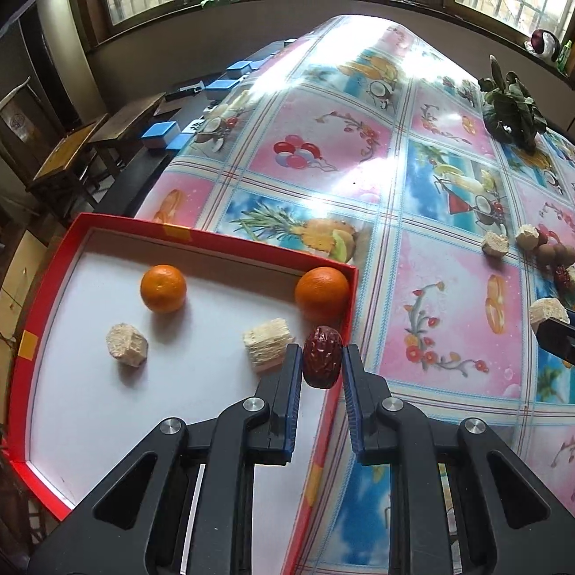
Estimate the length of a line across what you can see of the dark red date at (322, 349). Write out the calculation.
True size ≈ 2.8 cm
Endpoints: (321, 388), (323, 326)
Apparent size = √((323 - 321)² + (388 - 326)²) = 62 px
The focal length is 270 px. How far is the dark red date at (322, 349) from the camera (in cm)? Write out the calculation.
Depth = focal length · true size / apparent size = 270 · 2.8 / 62 = 12.2 cm
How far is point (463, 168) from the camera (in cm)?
26.4
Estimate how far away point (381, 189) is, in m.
0.242
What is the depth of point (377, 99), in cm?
27.3
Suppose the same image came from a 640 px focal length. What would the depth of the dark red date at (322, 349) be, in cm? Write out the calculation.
Depth = focal length · true size / apparent size = 640 · 2.8 / 62 = 28.9 cm
